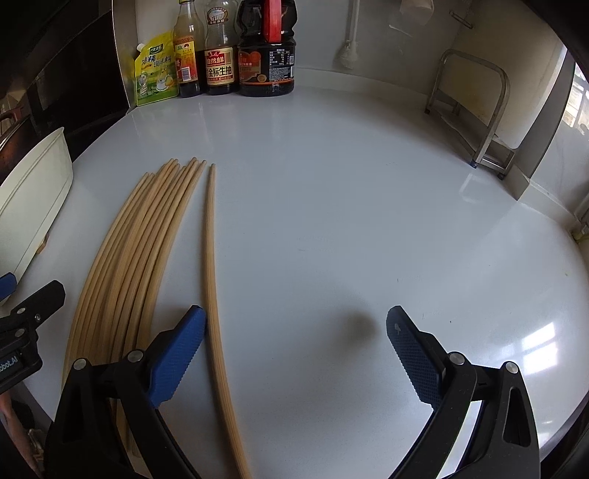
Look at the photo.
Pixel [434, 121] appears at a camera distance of 32.8 cm.
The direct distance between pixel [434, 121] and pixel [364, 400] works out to 46.8 cm.
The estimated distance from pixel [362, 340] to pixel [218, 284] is 8.8 cm.
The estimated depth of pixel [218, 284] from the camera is 12.8 cm.
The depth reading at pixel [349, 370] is 10.4 cm.
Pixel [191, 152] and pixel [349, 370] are 24.5 cm apart.
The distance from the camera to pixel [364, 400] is 9.4 cm.
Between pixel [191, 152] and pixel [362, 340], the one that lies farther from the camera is pixel [191, 152].
